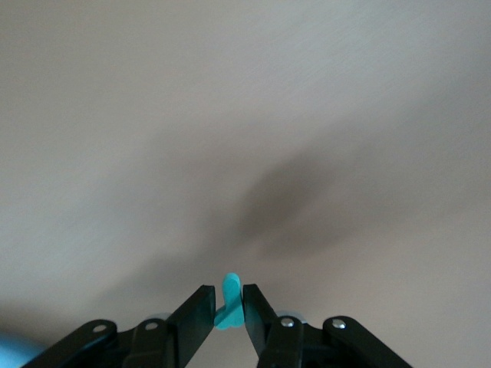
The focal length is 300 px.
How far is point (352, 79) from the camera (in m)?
0.17
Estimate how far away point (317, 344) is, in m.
0.10
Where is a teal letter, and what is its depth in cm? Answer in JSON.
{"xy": [229, 300], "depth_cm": 14.1}
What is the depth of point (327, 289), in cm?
19.5
